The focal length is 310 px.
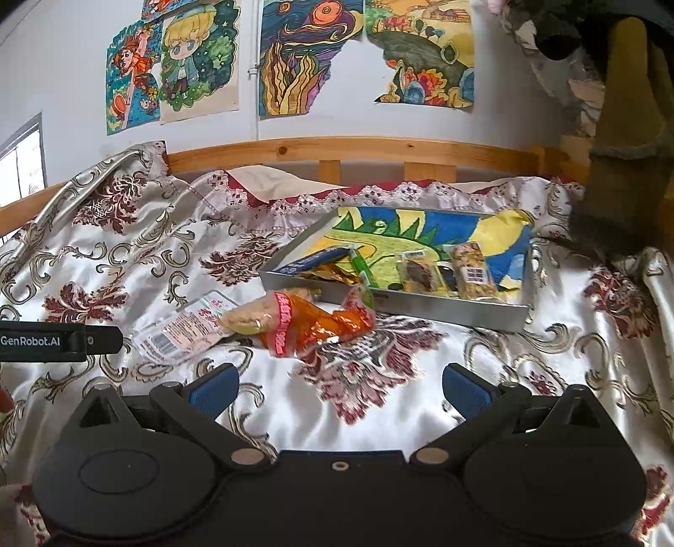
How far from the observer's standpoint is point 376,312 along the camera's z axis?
1.214ft

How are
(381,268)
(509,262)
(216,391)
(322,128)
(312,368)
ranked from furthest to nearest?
(322,128) > (381,268) > (509,262) > (312,368) > (216,391)

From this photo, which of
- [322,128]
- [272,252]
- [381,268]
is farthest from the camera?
[322,128]

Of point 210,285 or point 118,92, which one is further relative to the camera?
point 118,92

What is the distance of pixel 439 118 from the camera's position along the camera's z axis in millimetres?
631

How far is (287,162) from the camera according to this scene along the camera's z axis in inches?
26.17

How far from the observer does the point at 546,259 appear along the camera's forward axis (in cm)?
36.0

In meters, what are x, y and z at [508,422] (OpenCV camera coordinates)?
(0.042, 0.033, 0.066)

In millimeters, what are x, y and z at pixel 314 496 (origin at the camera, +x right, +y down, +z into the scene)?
(-4, 36, 46)

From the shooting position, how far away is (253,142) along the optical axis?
2.157 ft

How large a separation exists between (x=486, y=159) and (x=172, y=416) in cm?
72.4

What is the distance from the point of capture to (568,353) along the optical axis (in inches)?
10.48

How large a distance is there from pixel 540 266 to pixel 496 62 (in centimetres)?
55.9

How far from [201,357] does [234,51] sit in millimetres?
760

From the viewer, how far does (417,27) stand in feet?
1.725

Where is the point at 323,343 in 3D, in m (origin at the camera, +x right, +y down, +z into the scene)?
(-0.016, 0.051, 0.301)

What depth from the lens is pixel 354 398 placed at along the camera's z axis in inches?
9.72

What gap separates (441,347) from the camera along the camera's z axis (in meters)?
0.269

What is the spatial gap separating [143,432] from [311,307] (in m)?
0.273

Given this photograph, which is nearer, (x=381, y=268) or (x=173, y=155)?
(x=381, y=268)

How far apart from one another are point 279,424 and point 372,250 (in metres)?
0.333

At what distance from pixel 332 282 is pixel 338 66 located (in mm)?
567

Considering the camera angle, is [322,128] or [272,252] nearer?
[272,252]
